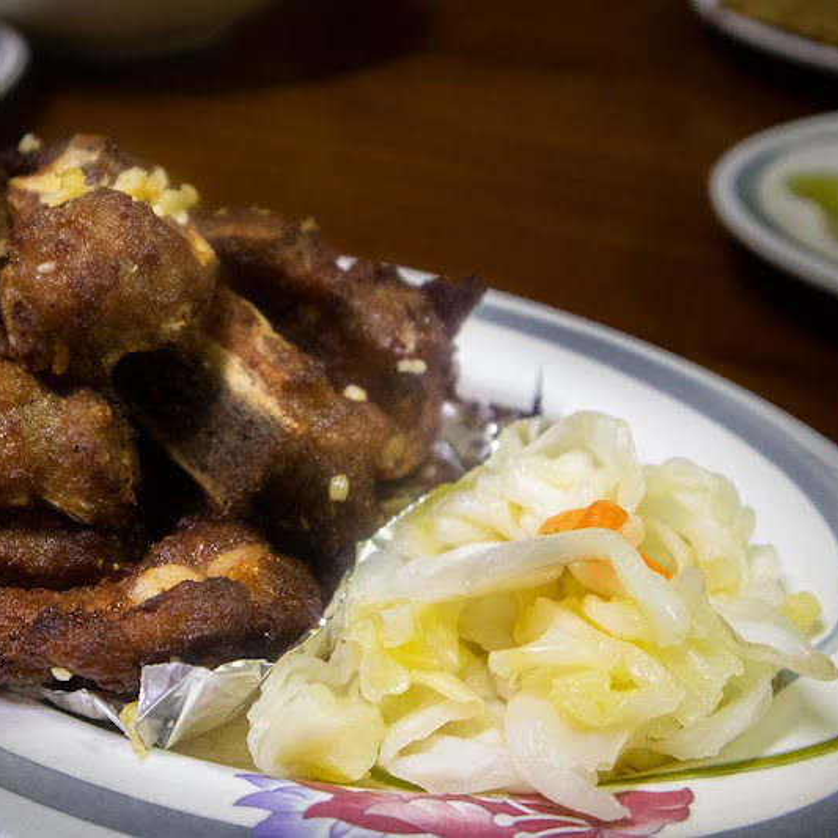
Q1. What's the distance to the fried pork rib near (139, 617) from the camera position, in cm?
A1. 23.2

Q2. Ignore everything else; how wide is the pickled cabbage, in cm?
A2. 8.9

Q3. depth from camera for the shredded carrot near (596, 522)
Measure in cm.
A3. 25.3

Q4. Camera-to-aluminum foil near (235, 681) range, in cm?
A4. 22.9

Q5. What's the distance to the pickled cabbage from the camera position, in cm?
A5. 23.9

